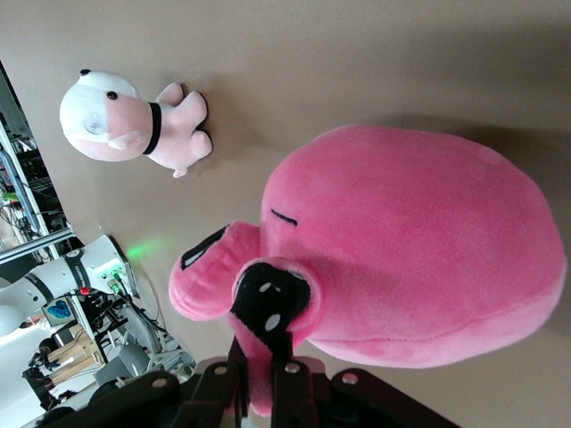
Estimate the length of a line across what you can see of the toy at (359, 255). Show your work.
True span: about 21.2 cm
Edges: (175, 306), (546, 204)
Apparent span = sqrt((546 - 175)^2 + (306 - 204)^2) = 385 px
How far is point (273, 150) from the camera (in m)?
0.429
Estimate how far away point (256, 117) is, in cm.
42.8
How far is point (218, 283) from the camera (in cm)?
17.7
